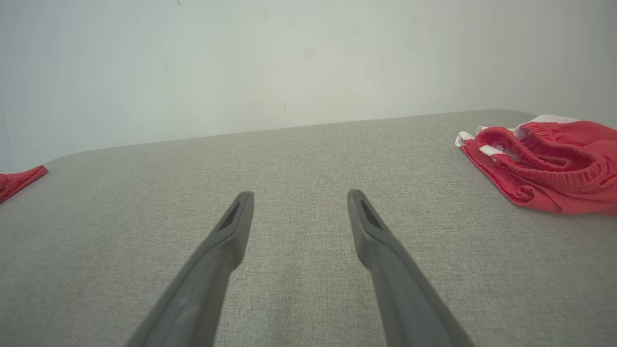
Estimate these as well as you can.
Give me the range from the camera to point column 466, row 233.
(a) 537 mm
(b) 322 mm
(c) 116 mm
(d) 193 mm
d
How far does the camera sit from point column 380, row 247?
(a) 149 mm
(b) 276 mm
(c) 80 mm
c
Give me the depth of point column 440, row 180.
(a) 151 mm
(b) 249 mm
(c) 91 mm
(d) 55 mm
b
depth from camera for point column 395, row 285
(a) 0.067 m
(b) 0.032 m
a
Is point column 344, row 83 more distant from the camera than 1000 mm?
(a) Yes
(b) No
b
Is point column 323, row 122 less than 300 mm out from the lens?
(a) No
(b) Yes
a
